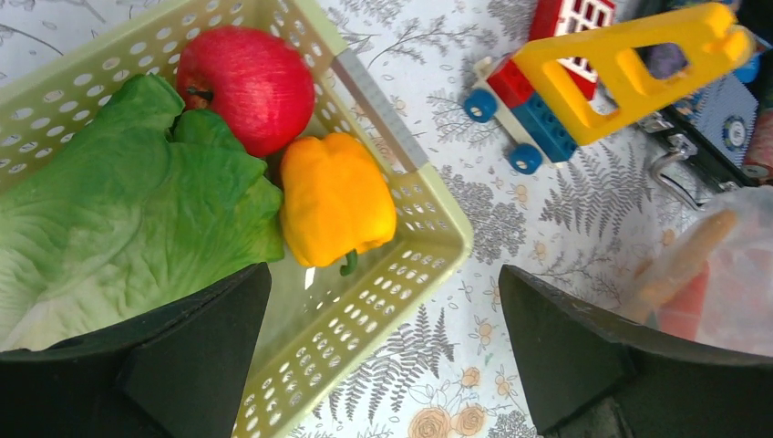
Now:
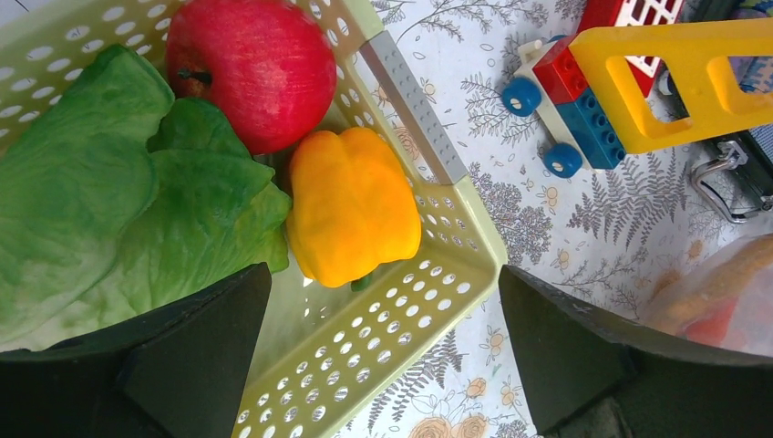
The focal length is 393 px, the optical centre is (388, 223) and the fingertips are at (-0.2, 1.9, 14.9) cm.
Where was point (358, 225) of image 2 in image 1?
[339, 208]
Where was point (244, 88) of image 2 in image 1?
[239, 97]
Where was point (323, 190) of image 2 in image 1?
[308, 181]
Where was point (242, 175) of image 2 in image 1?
[240, 165]
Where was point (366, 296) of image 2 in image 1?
[357, 287]
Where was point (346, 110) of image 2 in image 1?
[327, 123]
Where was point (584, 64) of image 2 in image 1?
[526, 71]
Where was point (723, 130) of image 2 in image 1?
[644, 112]
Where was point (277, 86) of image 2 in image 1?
[265, 95]
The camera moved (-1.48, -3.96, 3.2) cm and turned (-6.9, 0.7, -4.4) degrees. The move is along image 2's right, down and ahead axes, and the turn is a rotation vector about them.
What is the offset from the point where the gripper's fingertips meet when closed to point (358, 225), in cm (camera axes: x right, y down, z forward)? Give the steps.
Match in image 1: (339, 208)
Lens distortion: small
Corrected for the turn = (339, 208) rotated by (6.9, -0.7, 4.4) degrees = (337, 156)
Disparity in y = 156 - 225 = -69 px
Pixels from centre = 156 - 223 = -67 px
Depth = (focal length × move down - pixels from centre × move ahead) / disparity = (393 × (-3.96) - (-67) × 3.2) / (-69) = (-1556.28 - (-214.4)) / (-69) = -1341.88 / (-69) = 19.4 cm
Right of the camera = (x - centre x) × depth / focal length = (358 - 388) × 19.4 / 393 = -1.5 cm
Down from the camera = (y - centre y) × depth / focal length = (225 - 223) × 19.4 / 393 = 0.1 cm
From the fingertips = (right, down, depth) - fingertips = (-1.5, 0.1, 19.4) - (-0.2, 1.9, 14.9) = (-1.3, -1.8, 4.5) cm
If I closed now, would that point be between the fingertips? no
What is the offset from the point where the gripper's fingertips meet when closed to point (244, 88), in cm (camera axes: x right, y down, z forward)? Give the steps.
Match in image 1: (239, 97)
Lens distortion: small
Corrected for the turn = (239, 97) rotated by (6.9, -0.7, 4.4) degrees = (238, 30)
Disparity in y = 30 - 88 = -58 px
Pixels from centre = 30 - 223 = -193 px
Depth = (focal length × move down - pixels from centre × move ahead) / disparity = (393 × (-3.96) - (-193) × 3.2) / (-58) = (-1556.28 - (-617.6)) / (-58) = -938.68 / (-58) = 16.2 cm
Right of the camera = (x - centre x) × depth / focal length = (244 - 388) × 16.2 / 393 = -5.9 cm
Down from the camera = (y - centre y) × depth / focal length = (88 - 223) × 16.2 / 393 = -5.6 cm
From the fingertips = (right, down, depth) - fingertips = (-5.9, -5.6, 16.2) - (-0.2, 1.9, 14.9) = (-5.7, -7.5, 1.3) cm
If I closed now, would that point be between the fingertips? no
